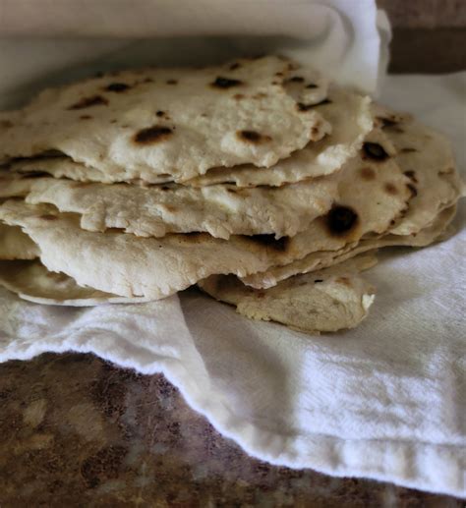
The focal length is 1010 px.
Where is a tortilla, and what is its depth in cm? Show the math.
Location: (353, 251)
Edge pixels: (243, 282), (453, 217)
Apparent span = √((453 − 243)² + (282 − 217)²) = 220 px
Physical span ≈ 11.5 cm
Distance from the camera = focal length × physical span / apparent span = 1010 × 11.5 / 220 = 52.8 cm
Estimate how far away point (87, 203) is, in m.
0.501
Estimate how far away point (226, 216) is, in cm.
50.0
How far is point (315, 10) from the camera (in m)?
0.634
